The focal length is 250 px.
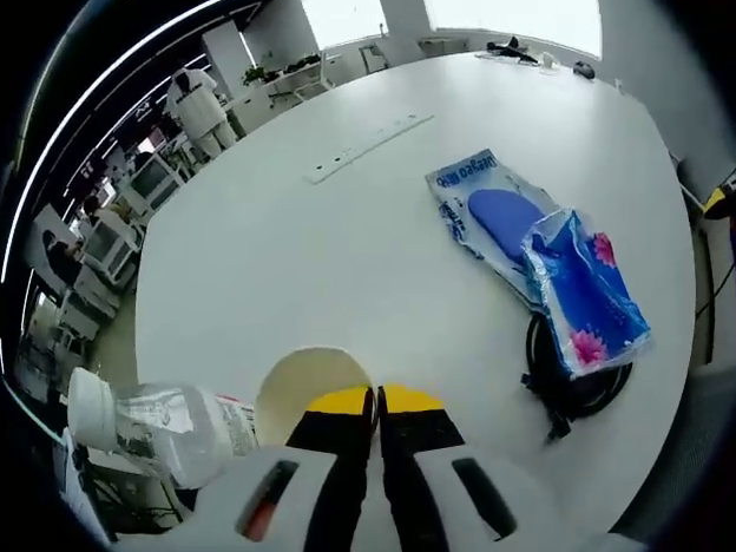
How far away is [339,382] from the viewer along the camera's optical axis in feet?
0.37

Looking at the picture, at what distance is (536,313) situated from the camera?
167 mm

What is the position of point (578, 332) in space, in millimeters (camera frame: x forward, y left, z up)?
(125, -147, -39)

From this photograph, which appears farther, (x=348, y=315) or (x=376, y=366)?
(x=348, y=315)

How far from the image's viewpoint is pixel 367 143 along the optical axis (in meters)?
0.40

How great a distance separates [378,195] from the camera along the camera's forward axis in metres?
0.31

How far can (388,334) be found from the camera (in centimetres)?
20.5

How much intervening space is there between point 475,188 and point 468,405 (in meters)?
0.23

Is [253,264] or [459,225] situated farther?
[253,264]

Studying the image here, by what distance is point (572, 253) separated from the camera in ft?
0.50

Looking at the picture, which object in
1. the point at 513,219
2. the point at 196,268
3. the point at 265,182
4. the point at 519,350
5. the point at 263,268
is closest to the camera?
the point at 519,350

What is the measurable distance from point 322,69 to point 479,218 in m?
2.75

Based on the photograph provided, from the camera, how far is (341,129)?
47.1 centimetres

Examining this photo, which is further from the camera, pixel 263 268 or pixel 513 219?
pixel 263 268

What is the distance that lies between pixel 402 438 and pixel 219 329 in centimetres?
26.9

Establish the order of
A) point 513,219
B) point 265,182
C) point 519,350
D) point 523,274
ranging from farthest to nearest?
point 265,182 → point 513,219 → point 523,274 → point 519,350

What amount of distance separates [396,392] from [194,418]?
9.4 centimetres

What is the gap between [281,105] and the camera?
236.9cm

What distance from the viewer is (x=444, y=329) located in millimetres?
194

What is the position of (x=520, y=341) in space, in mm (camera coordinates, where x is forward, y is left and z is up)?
(169, -123, -53)

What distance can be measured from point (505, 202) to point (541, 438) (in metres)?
0.23

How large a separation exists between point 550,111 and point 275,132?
0.73 m

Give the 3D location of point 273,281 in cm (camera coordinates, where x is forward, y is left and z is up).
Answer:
(27.3, 10.9, -0.6)
